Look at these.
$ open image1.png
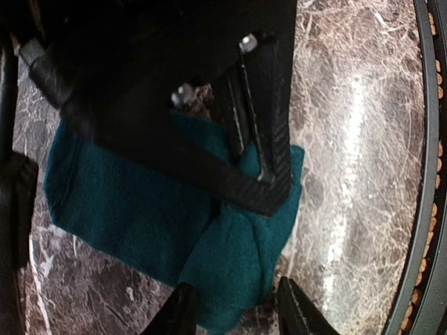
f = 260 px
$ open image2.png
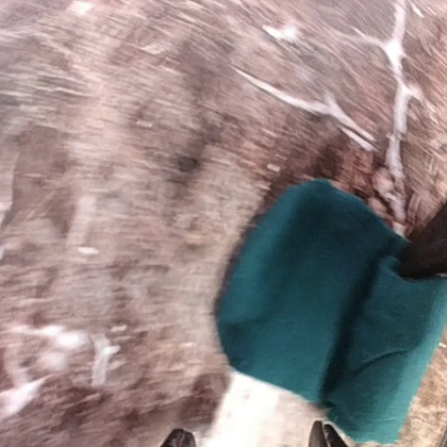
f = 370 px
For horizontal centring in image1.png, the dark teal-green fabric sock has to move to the right.
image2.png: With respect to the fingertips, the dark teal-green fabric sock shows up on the right side of the frame.
